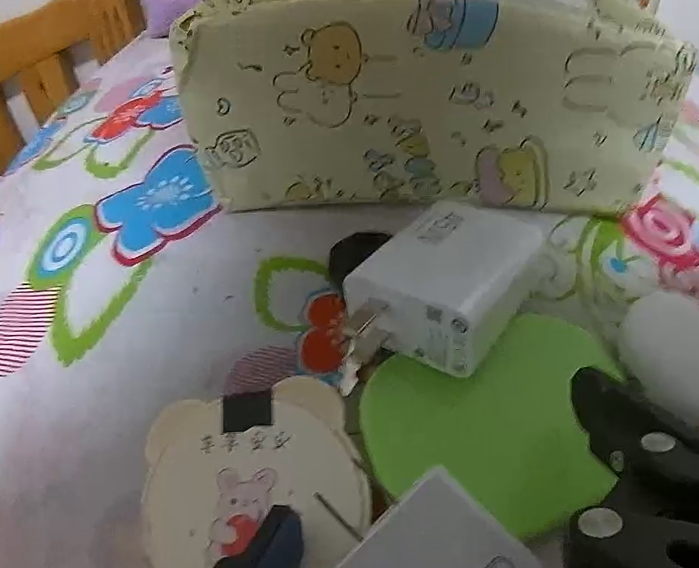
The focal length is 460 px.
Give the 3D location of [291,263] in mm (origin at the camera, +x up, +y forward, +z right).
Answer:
(9, 189, -24)

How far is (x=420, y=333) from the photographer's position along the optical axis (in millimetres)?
135

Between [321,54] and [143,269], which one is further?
[143,269]

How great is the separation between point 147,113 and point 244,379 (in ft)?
0.854

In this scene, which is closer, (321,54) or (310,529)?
(310,529)

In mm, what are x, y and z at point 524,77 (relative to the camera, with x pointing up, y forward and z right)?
(77, 143, 57)

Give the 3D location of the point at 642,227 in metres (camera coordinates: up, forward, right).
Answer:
(0.036, 0.192, 0.141)

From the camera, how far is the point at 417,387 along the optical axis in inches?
5.52

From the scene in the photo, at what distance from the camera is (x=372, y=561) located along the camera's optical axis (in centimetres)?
8.4

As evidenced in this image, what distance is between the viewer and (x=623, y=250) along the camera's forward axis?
18.2cm

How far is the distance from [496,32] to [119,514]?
204mm

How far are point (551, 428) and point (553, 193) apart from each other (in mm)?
108

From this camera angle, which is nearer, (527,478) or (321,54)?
(527,478)

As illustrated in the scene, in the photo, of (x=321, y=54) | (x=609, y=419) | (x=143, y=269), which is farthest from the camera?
(x=143, y=269)

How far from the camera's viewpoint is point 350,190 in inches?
7.74

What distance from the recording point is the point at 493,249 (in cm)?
14.3

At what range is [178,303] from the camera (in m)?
0.184

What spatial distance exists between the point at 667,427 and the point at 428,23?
0.447ft

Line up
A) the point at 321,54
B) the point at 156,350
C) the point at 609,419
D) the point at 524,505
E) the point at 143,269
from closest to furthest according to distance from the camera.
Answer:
the point at 609,419, the point at 524,505, the point at 321,54, the point at 156,350, the point at 143,269

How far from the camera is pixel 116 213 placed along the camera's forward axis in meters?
0.233

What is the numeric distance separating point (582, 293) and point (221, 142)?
0.159 m

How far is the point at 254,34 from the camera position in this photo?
0.138m

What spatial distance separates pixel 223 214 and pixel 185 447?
117 mm
